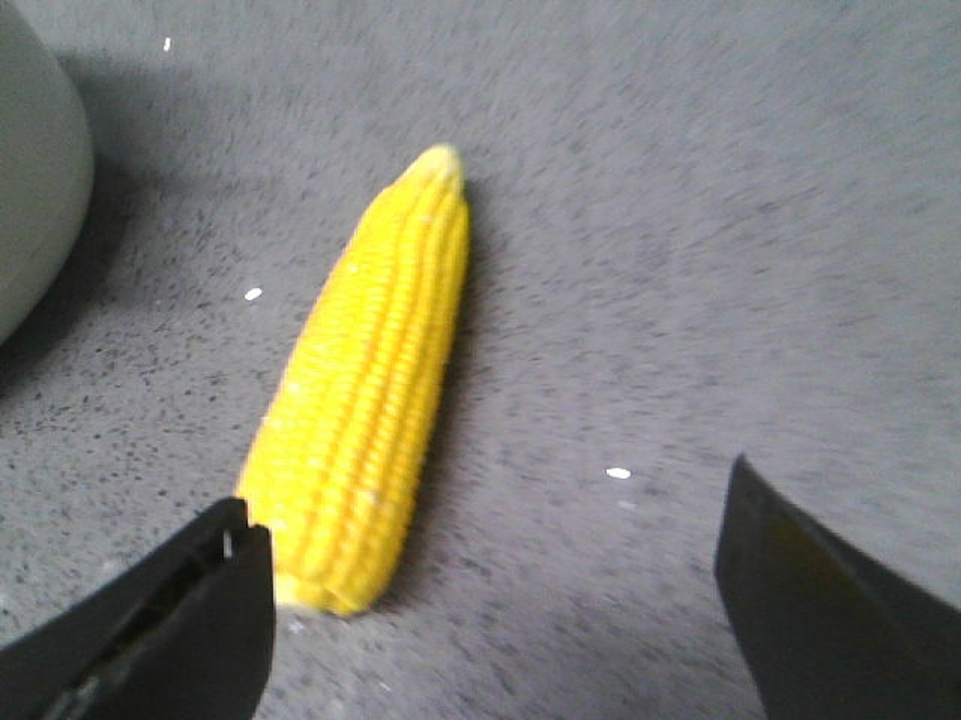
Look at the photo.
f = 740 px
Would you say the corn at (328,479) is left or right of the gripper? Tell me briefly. The corn at (328,479) is positioned to the gripper's left.
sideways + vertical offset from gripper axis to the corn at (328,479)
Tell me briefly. It's 4.5 cm to the left and 3.8 cm down.
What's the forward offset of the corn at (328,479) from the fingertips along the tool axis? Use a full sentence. The gripper's remaining advance to be level with the corn at (328,479) is 8.4 cm.
